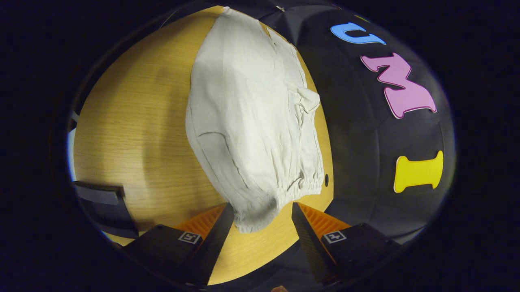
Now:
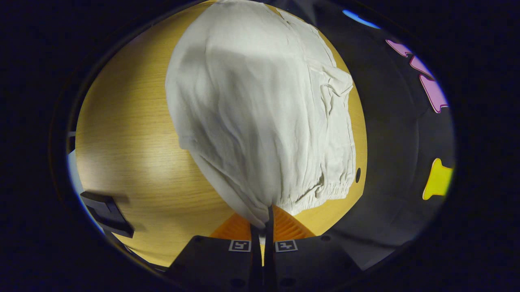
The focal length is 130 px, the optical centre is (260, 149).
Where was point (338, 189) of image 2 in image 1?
[313, 185]
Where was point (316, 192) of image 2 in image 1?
[299, 183]
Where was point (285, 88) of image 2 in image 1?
[273, 105]
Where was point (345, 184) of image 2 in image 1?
[318, 182]
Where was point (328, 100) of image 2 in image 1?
[300, 116]
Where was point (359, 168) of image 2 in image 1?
[326, 174]
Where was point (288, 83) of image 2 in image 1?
[275, 101]
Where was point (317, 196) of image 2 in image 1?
[300, 187]
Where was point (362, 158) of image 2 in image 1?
[328, 165]
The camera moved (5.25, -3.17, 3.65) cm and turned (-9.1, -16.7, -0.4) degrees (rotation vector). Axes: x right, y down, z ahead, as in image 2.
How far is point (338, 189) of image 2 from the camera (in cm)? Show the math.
Match in image 1: (313, 185)
Lens distortion: too large to triangulate
Depth: about 21.4 cm
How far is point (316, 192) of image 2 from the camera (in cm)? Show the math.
Match in image 1: (299, 183)
Lens distortion: too large to triangulate
Depth: about 17.0 cm
